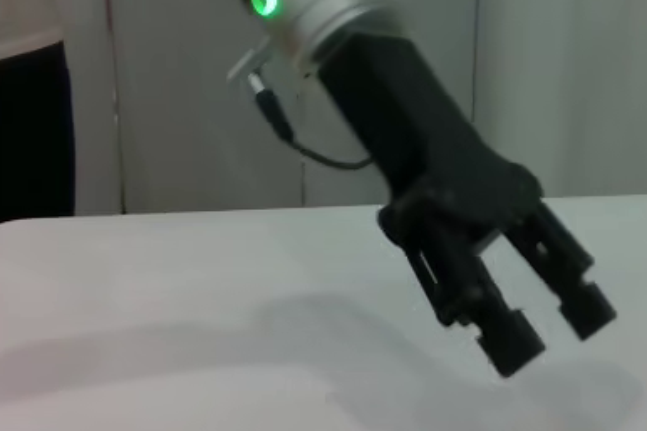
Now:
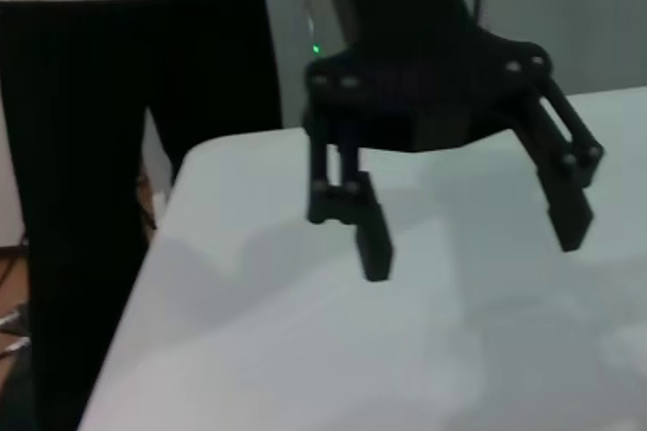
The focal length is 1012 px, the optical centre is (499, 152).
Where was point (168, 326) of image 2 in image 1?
out of view
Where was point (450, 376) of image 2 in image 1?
out of view
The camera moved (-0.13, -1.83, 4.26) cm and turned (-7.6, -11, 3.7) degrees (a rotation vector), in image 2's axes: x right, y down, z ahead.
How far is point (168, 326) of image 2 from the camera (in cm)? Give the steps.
In image 1: out of view, so can't triangulate
Depth ≈ 50.5 cm
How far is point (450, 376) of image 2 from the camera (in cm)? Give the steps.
In image 1: out of view, so can't triangulate
Depth ≈ 45.4 cm
